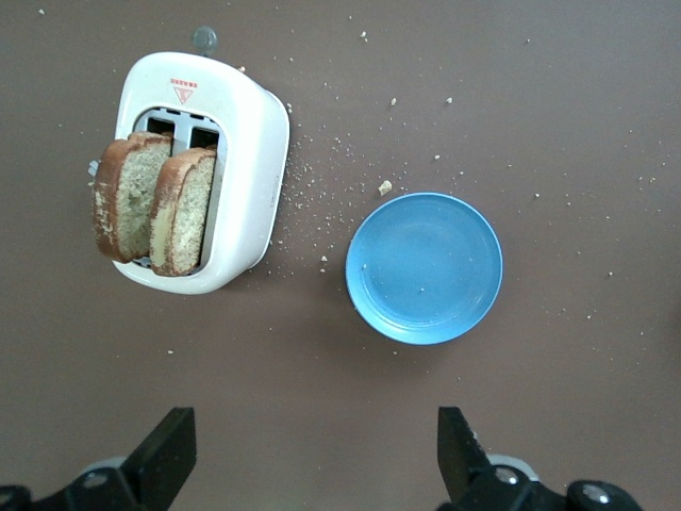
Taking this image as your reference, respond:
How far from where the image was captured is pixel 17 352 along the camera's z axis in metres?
0.59

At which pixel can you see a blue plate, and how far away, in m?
(424, 266), 0.537 m

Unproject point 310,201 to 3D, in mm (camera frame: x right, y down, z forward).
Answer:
(-44, -75, 533)

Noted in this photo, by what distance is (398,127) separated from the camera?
510 millimetres

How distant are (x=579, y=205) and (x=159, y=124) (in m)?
0.49

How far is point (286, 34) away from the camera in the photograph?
1.620ft

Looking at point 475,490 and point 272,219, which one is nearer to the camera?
point 475,490

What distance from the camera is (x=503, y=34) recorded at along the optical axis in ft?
1.59

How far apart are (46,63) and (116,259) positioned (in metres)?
0.35

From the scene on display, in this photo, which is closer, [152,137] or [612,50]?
[152,137]

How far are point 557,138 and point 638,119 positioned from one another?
9.8 centimetres

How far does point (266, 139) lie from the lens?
408 millimetres

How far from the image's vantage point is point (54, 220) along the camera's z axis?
0.55 m

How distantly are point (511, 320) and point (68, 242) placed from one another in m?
0.61

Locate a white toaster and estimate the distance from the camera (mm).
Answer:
(239, 138), 367 mm

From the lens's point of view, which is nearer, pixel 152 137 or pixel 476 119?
pixel 152 137

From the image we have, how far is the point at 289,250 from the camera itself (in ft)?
1.79

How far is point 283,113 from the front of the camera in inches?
18.91

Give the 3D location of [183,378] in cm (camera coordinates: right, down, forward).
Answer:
(-23.1, 17.1, 59.2)
